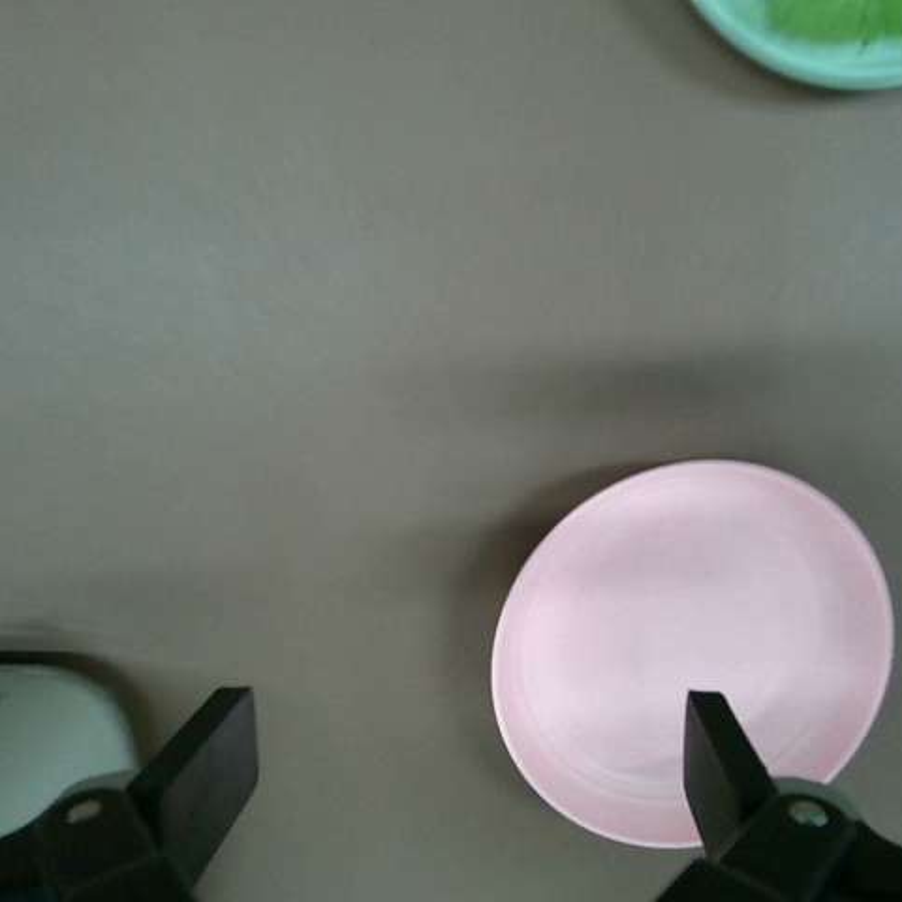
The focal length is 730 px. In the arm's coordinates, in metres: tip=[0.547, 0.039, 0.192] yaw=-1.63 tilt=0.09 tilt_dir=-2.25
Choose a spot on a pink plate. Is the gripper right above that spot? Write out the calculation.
Pink plate: at (692, 651)
Going straight down, the gripper lands at: (464, 531)
Offset right in the image ≈ 0.114 m
Offset up in the image ≈ -0.065 m
Image right, in the arm's axes = (cos(yaw), sin(yaw)) = (cos(-1.63), sin(-1.63)) = (-0.059, -0.998)
Image up, in the arm's axes = (-sin(yaw), cos(yaw)) = (0.998, -0.059)
Move = offset right * image right + offset up * image up = 0.114 * (-0.059, -0.998) + (-0.065) * (0.998, -0.059) = (-0.072, -0.110) m
Goal = tip + move = (0.547, 0.039) + (-0.072, -0.110) = (0.475, -0.071) m
Length of the move = sqrt((-0.072)^2 + (-0.110)^2) = 0.131 m
Lined up (within 0.02 m)? 0.131 >= 0.02, so no
